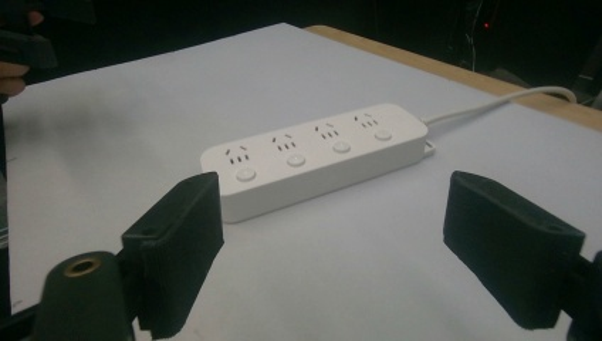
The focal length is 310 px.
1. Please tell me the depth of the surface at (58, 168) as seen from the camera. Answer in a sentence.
From the viewpoint of this photo, the surface at (58, 168) is 12.0 inches away.
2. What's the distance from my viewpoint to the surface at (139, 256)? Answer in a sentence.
Seen from the camera, the surface at (139, 256) lies at a depth of 2.5 inches.
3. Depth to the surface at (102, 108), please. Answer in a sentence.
The estimated depth of the surface at (102, 108) from the camera is 15.7 inches.
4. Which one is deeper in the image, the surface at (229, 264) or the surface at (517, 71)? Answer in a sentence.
Between the surface at (517, 71) and the surface at (229, 264), the greater distance from the camera belongs to the surface at (517, 71).
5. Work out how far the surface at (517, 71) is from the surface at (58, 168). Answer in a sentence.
The surface at (517, 71) and the surface at (58, 168) sit about 78.7 inches from each other.
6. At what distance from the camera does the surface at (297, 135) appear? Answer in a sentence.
The distance from the camera to the surface at (297, 135) is 11.0 inches.
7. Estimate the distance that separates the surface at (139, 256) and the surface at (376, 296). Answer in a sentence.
The direct distance between the surface at (139, 256) and the surface at (376, 296) works out to 6.6 inches.
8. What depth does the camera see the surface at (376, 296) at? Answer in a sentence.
The surface at (376, 296) has a depth from the camera of 7.7 inches.
